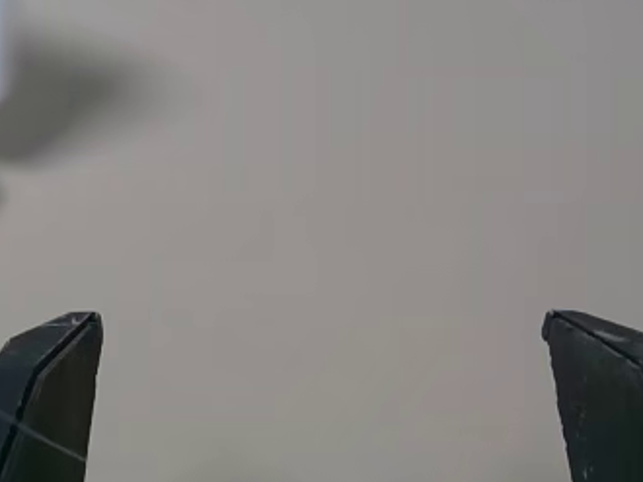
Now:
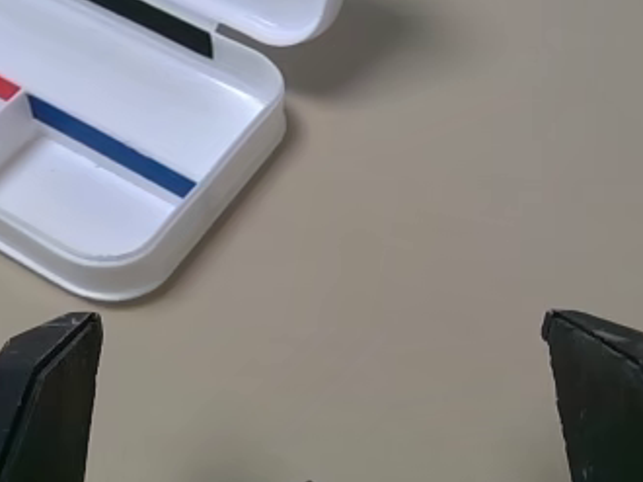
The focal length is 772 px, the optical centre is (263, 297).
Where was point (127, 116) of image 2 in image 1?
out of view
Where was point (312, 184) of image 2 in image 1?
[3, 245]
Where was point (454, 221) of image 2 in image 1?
[142, 262]
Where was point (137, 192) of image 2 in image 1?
out of view
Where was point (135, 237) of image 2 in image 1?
out of view
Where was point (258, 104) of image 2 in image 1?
out of view
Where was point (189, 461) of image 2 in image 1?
out of view
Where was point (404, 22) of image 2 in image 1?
[96, 82]
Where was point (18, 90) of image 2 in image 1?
out of view
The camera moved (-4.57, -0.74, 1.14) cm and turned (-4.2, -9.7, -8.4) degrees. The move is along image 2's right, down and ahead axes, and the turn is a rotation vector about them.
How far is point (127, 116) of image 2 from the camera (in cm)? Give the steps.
Same point in image 1: out of view, so can't triangulate
Estimated depth ~ 22.1 cm
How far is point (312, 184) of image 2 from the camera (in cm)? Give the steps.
Same point in image 1: (3, 245)
Lens distortion: small
Without the rotation = (3, 245) rotated by (4.2, 9.7, 8.4) degrees = (154, 164)
Shift in x = 154 - 312 = -158 px
Pixels from centre = 154 - 263 = -109 px
Depth = (focal length * move right - pixels from centre * move ahead) / shift = (772 * (-4.57) - (-109) * 1.14) / (-158) = (-3528.04 - (-124.26)) / (-158) = -3403.78 / (-158) = 21.5 cm
